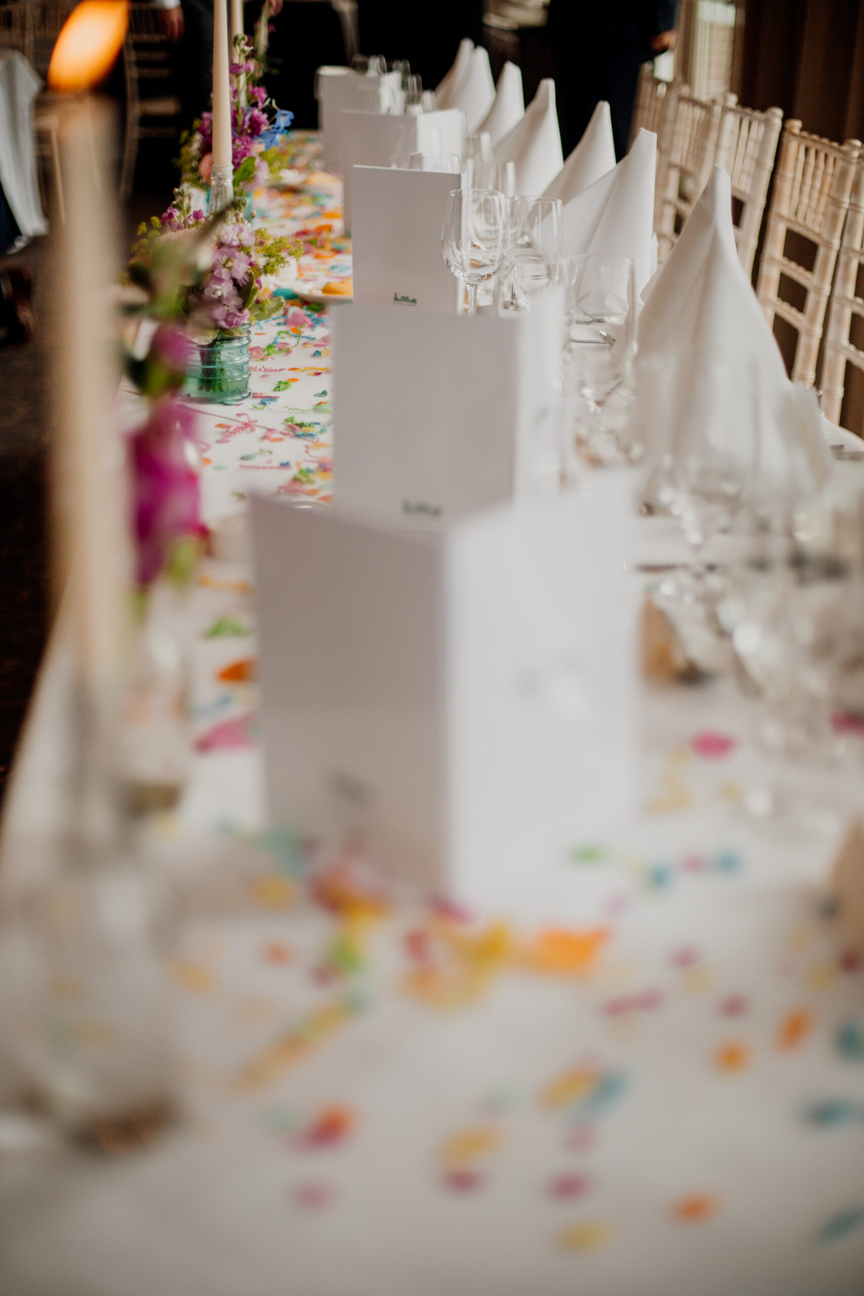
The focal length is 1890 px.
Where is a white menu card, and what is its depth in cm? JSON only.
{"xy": [451, 687], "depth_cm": 103.8}
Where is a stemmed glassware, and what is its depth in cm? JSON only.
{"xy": [599, 343], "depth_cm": 159.6}
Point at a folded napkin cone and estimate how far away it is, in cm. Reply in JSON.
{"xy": [732, 329], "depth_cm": 154.4}
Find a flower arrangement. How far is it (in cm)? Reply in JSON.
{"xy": [214, 272], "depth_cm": 166.8}
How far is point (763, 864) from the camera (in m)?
1.106
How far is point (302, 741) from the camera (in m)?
1.102
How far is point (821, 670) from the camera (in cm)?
116.7
